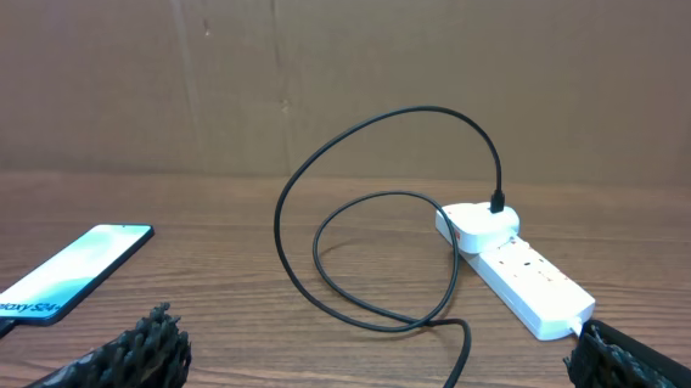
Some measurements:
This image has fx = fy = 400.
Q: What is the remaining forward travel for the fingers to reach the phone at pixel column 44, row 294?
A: ~22.0 centimeters.
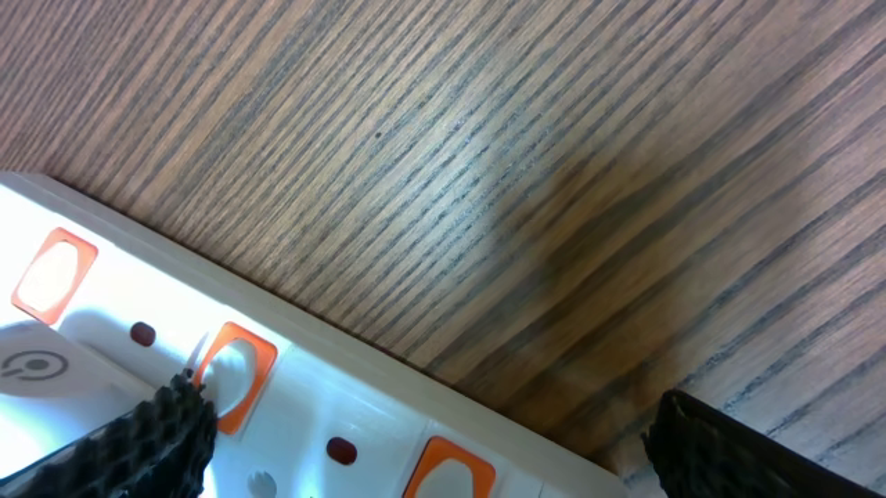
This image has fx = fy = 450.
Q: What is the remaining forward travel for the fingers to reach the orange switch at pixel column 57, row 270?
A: ~2.5 centimeters.
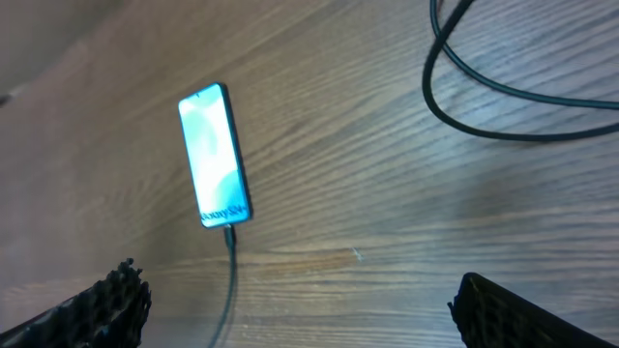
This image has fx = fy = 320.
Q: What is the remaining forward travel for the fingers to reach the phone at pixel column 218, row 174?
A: ~25.2 centimeters.
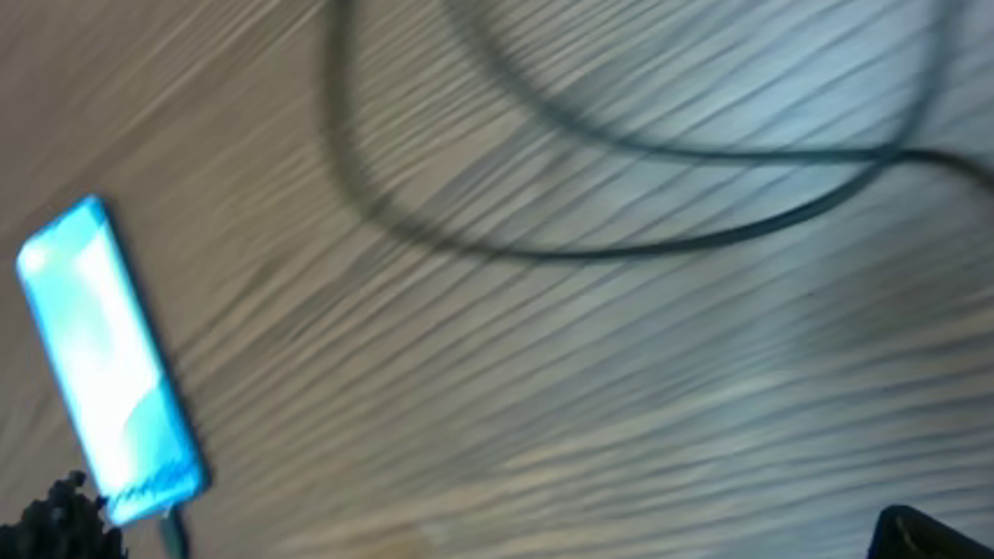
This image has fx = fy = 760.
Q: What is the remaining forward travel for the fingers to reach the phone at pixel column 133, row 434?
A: ~23.6 centimeters.
